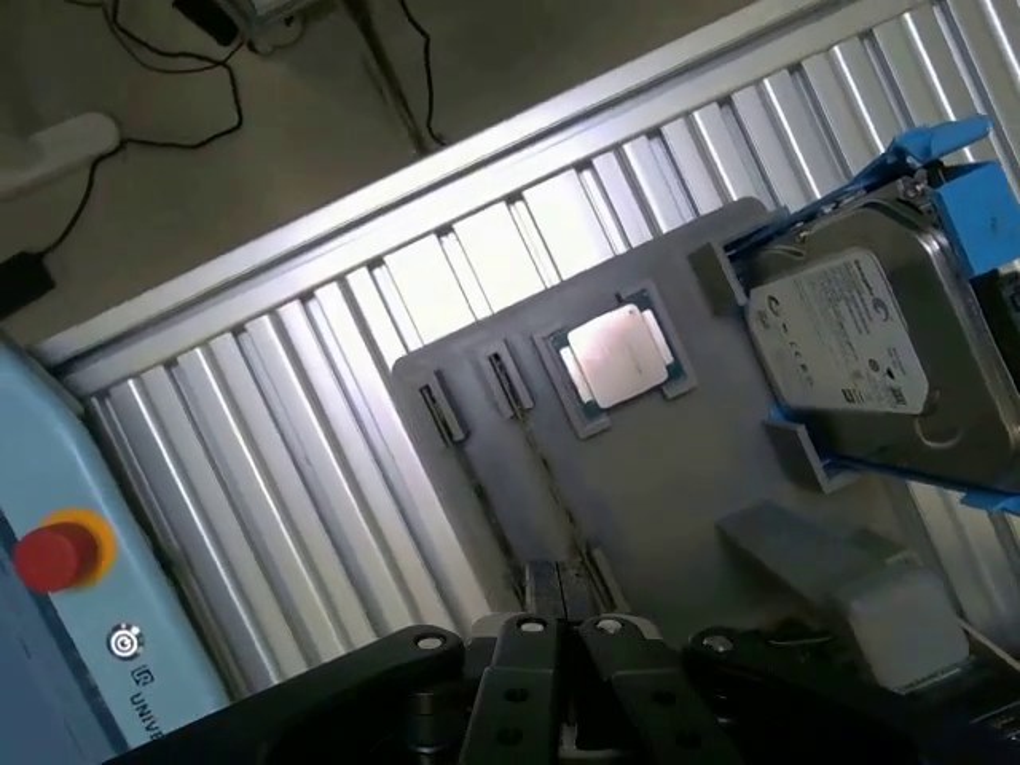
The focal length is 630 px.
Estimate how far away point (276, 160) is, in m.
1.172
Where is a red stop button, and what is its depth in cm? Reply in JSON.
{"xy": [56, 552], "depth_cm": 26.9}
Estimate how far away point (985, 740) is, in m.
0.076
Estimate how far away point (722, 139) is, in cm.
32.3
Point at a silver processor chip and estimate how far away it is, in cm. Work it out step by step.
Position in the image: (620, 356)
Edges: (571, 379), (663, 333)
Span in pixels = √((663 − 571)² + (379 − 333)²) = 103 px
True span ≈ 5.0 cm
Distance = focal length × true span / span in pixels = 630 × 5.0 / 103 = 30.6 cm
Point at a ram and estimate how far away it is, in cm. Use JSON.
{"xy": [513, 455], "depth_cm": 31.9}
